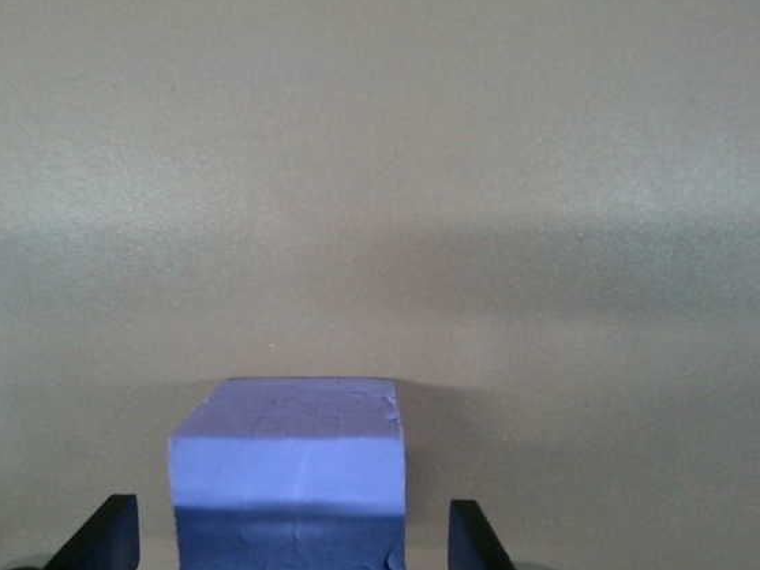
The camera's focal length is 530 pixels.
fingertips to the purple block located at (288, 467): 4.6 centimeters
